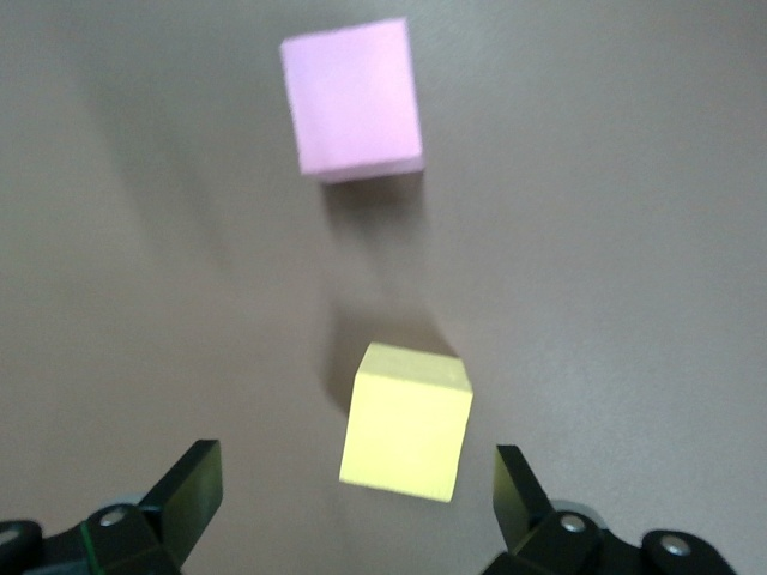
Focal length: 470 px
the yellow block located at (411,398) left or right of hand ... Right.
tool-frame move to the pink block located at (350,84) ... 0.007 meters to the left; 0.154 meters up; 0.066 meters forward.
the yellow block located at (411,398) above/below tool axis (wrist cam) ... 0.004 meters up.
TCP approach distance the yellow block located at (411,398) ... 0.066 meters.
